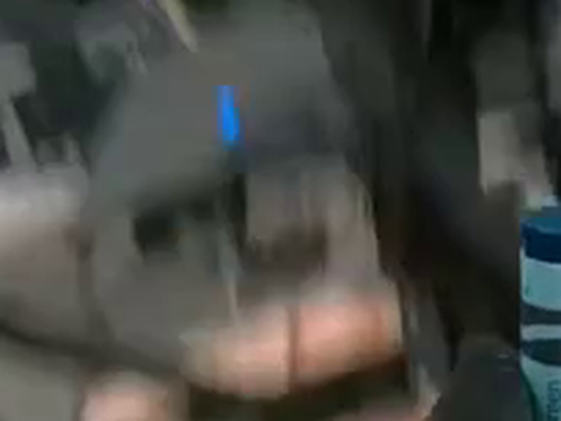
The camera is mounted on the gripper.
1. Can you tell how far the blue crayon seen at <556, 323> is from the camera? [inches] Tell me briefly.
Looks like 3.4 inches.
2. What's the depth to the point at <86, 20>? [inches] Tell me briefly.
About 129.0 inches from the camera.
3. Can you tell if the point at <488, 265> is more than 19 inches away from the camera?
no
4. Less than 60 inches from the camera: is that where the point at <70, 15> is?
no
